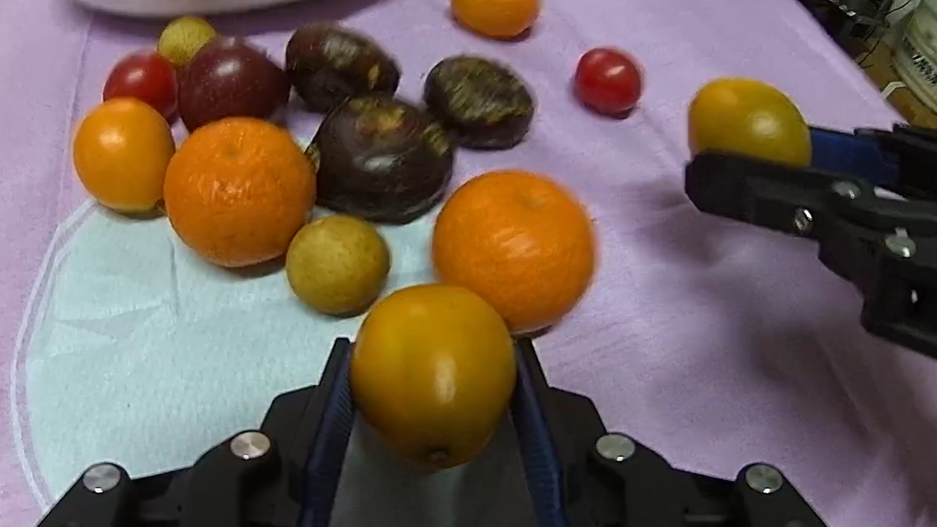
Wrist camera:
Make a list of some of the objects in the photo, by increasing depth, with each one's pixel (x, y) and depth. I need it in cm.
1. dark brown dried mushroom: [377, 158]; 14.9 cm
2. dark purple fruit: [228, 77]; 15.0 cm
3. red cherry tomato: [151, 79]; 15.9 cm
4. dark brown dried mushroom: [327, 64]; 16.0 cm
5. dark brown dried mushroom: [481, 101]; 17.3 cm
6. red cherry tomato: [608, 81]; 19.5 cm

